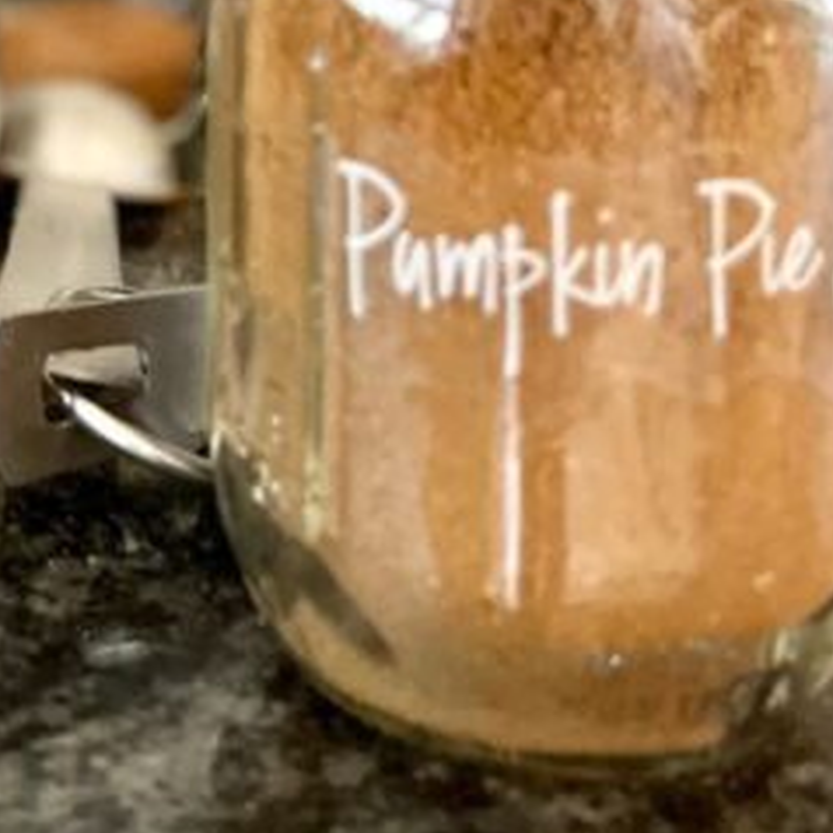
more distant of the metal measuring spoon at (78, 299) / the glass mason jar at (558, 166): the metal measuring spoon
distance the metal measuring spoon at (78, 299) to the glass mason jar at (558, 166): 77 mm
